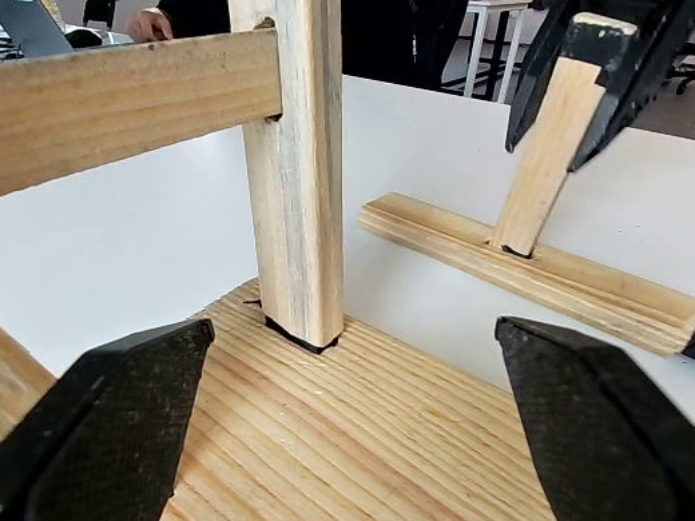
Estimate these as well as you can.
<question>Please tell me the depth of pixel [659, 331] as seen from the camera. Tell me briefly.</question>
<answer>The depth of pixel [659, 331] is 8.1 in.</answer>
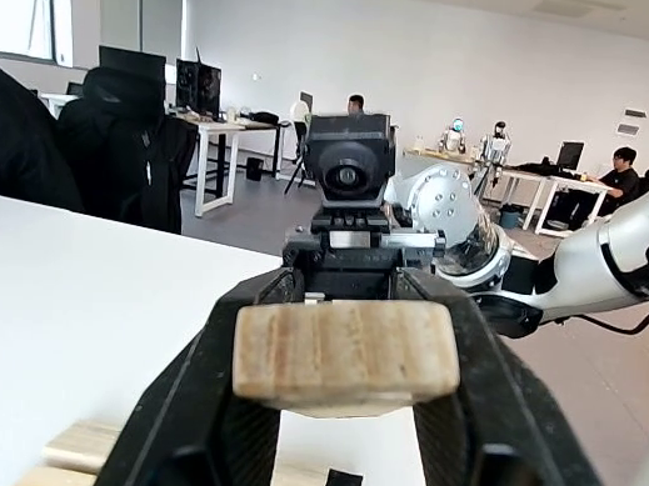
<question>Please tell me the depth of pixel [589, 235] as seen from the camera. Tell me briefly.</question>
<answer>The depth of pixel [589, 235] is 12.2 in.</answer>
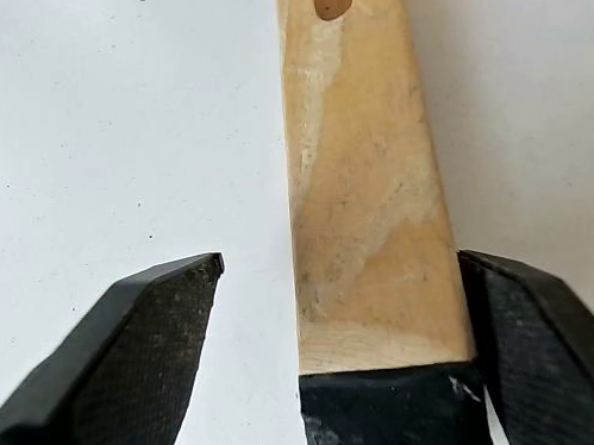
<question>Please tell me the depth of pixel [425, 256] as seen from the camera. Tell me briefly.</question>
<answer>The depth of pixel [425, 256] is 3.0 in.</answer>
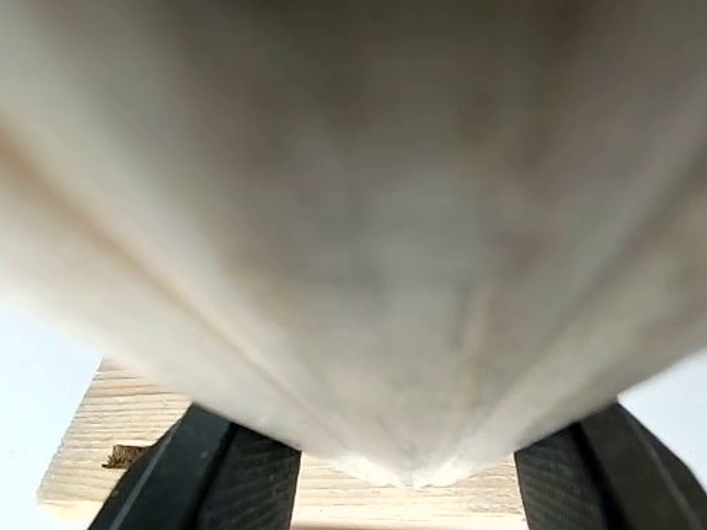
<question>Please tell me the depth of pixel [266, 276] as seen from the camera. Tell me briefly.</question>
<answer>The depth of pixel [266, 276] is 2.0 in.</answer>
